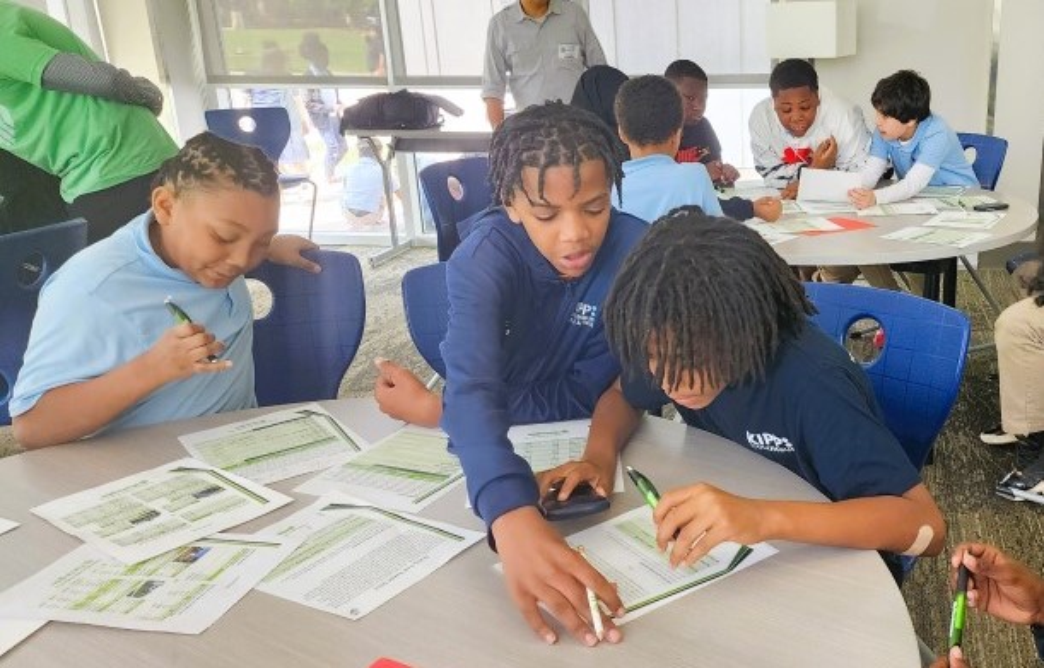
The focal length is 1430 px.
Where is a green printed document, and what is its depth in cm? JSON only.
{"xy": [651, 564], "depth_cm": 172.0}
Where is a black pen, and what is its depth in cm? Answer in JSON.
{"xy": [183, 320], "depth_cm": 216.4}
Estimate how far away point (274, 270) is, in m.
2.574
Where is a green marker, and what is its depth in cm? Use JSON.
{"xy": [959, 607], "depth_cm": 164.0}
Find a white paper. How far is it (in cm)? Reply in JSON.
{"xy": [159, 509], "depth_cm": 191.9}
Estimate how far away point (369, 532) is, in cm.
183.0
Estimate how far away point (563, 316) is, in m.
2.192
